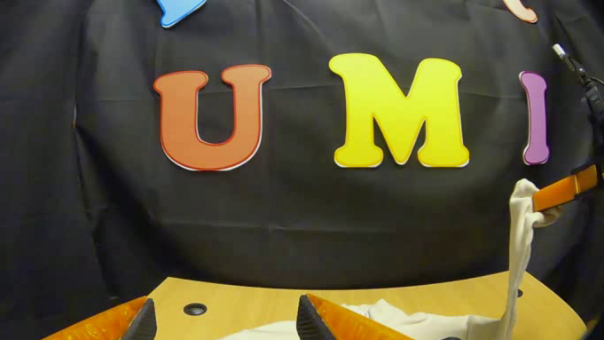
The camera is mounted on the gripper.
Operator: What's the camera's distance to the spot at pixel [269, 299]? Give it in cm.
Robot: The camera is 57.5 centimeters from the spot at pixel [269, 299].
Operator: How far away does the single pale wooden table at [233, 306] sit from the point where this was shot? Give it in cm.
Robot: Approximately 53.0 centimeters.
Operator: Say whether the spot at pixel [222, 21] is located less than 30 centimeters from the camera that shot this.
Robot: No
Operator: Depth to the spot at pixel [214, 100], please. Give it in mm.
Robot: Roughly 663 millimeters.
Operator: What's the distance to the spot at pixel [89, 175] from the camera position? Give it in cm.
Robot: That's 62.3 centimeters.
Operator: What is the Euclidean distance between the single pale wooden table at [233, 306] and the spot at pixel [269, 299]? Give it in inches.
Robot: The distance is about 3.3 inches.
